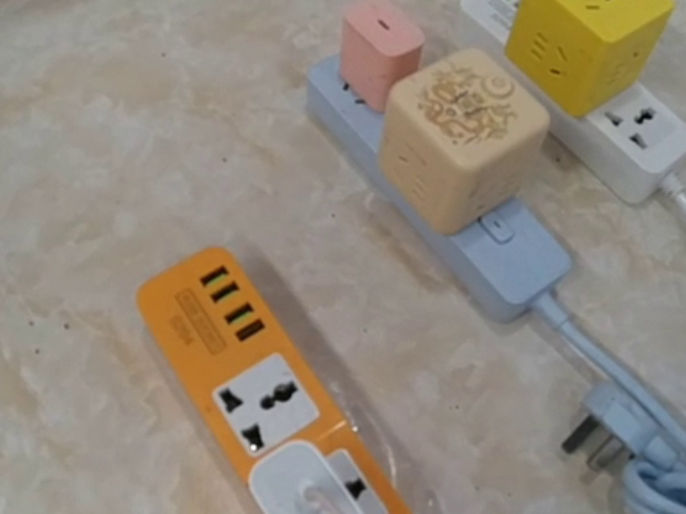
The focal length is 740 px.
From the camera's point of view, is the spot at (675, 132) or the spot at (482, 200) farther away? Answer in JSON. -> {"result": "spot at (675, 132)"}
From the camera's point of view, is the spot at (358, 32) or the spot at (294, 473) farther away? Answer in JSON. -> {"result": "spot at (358, 32)"}
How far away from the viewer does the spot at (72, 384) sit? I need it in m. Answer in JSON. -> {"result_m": 0.334}
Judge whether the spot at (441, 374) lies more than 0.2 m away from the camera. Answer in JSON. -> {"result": true}
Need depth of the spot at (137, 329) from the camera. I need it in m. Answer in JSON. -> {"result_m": 0.350}
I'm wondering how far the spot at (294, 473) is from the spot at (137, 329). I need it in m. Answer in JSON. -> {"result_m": 0.135}
